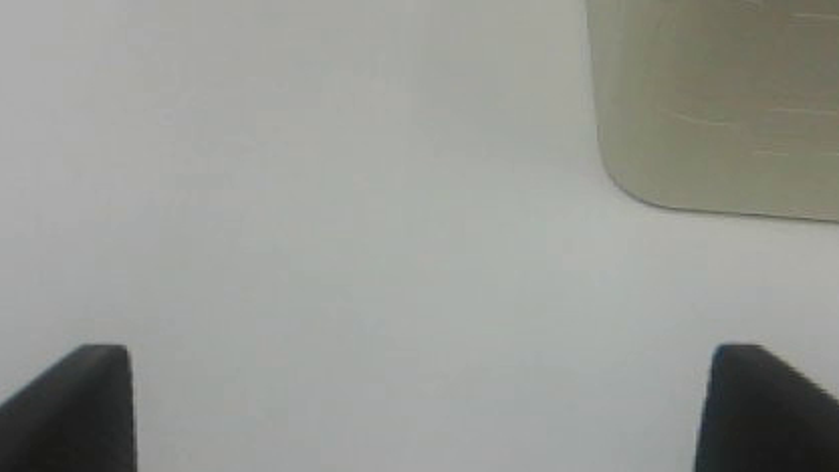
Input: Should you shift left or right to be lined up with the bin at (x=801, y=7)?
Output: right
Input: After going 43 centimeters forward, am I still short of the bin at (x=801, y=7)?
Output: nope
